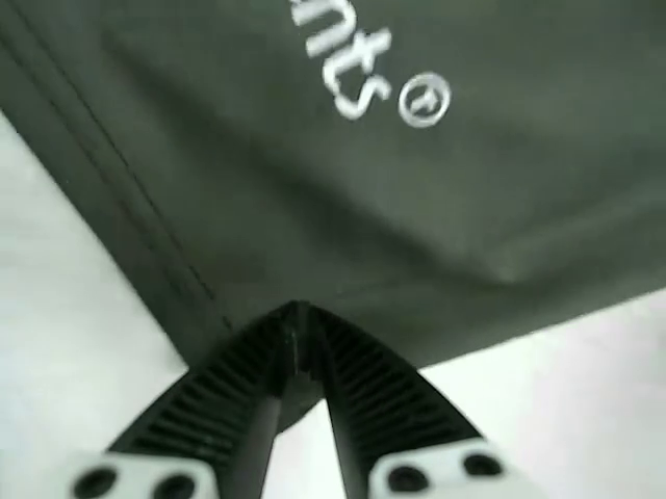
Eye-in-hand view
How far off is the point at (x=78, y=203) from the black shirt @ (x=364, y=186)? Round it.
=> They're about 0.08 m apart.
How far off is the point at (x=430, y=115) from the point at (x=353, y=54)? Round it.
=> They're about 0.03 m apart.
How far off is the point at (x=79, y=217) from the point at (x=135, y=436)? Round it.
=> They're about 0.08 m apart.
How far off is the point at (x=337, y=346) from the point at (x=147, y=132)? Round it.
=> They're about 0.08 m apart.
